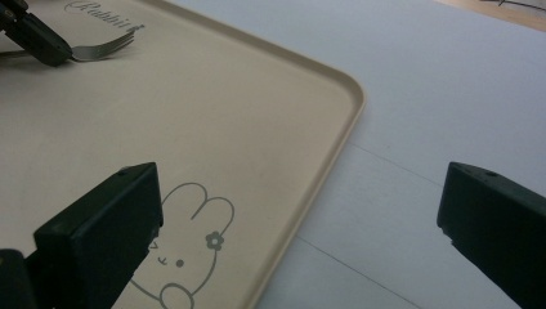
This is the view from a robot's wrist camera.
**Question:** What is the Euclidean distance between point (307, 282) and the beige tray seen at (258, 129) (cm)? Tell me briefly.
**Answer:** The distance is about 12.4 centimetres.

**Question:** Which is the far one, the beige tray seen at (258, 129) or point (237, 234)? Tell me briefly.
**Answer:** The beige tray seen at (258, 129), I'd say.

**Question:** Tell me the distance between the camera and the fork seen at (106, 45). Give it in cm. Tell me briefly.
**Answer:** 27.8 centimetres from the camera.

**Question:** What is the range offset of point (340, 133) behind point (272, 260) (cm)? Tell me briefly.
**Answer:** The gap is 6.1 centimetres.

**Question:** What's the depth to point (379, 251) (cm)? Tell me briefly.
**Answer:** Roughly 19.0 centimetres from the viewpoint.

**Question:** How far is point (156, 18) from me, looking through this camera (cm)? Tell me briefly.
**Answer:** 31.6 centimetres, roughly.

